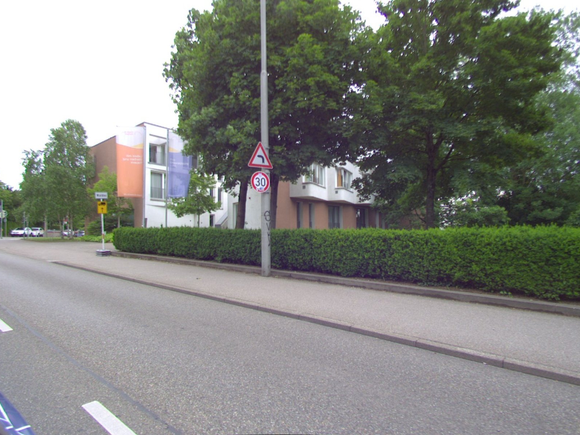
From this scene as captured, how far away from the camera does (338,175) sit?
30.3m

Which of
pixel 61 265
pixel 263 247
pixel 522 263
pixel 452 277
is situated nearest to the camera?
pixel 522 263

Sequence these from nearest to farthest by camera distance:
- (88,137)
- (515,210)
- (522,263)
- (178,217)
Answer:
1. (522,263)
2. (178,217)
3. (515,210)
4. (88,137)

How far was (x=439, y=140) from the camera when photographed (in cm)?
1488

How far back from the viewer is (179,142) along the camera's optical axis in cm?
2242

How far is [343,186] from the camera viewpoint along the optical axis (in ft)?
99.6

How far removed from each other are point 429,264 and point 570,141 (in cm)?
2526

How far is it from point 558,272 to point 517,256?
66cm

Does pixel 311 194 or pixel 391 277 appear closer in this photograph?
pixel 391 277

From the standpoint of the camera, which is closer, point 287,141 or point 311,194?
point 287,141

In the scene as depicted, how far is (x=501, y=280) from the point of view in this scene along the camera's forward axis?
23.4ft

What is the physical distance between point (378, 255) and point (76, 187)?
32.9 metres

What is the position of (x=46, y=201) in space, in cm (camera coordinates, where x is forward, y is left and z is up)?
(3092, 2125, 140)

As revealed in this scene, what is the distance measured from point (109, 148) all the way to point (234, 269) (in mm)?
30365

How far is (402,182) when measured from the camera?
13.0m

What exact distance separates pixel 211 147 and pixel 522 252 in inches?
376

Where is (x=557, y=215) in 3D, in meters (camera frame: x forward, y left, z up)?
(27.51, -19.89, 0.12)

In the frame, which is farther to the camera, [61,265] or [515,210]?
[515,210]

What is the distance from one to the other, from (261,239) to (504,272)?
6.71 meters

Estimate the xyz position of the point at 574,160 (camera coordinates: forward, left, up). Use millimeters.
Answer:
(30131, -23134, 4532)

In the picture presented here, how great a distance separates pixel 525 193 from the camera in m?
28.0

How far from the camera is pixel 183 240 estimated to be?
567 inches

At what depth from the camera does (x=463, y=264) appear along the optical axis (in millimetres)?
7522
